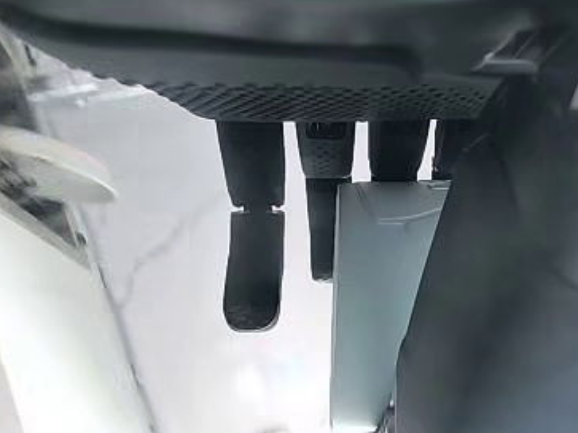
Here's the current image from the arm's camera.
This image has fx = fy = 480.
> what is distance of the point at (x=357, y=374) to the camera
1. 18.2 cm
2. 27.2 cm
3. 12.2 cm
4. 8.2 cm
3
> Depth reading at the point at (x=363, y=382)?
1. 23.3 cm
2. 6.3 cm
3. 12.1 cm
3
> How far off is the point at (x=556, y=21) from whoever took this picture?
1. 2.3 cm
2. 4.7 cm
2
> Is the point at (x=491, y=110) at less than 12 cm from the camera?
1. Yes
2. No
1
